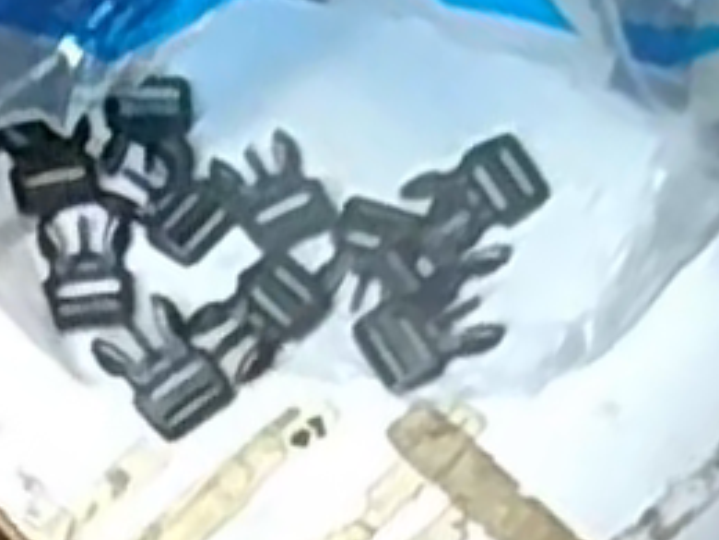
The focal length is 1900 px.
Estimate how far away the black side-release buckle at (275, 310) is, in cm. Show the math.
Opposite edges: (217, 363), (330, 264)
True size ~ 3.6 cm
Size in pixels = sqrt((330 - 217)**2 + (363 - 264)**2) = 150 px
Distance = focal length * true size / size in pixels = 1900 * 3.6 / 150 = 45.6 cm
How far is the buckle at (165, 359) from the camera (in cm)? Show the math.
Opposite edges: (124, 382), (225, 310)
True size ~ 3.0 cm
Size in pixels = sqrt((225 - 124)**2 + (382 - 310)**2) = 124 px
Distance = focal length * true size / size in pixels = 1900 * 3.0 / 124 = 46.0 cm
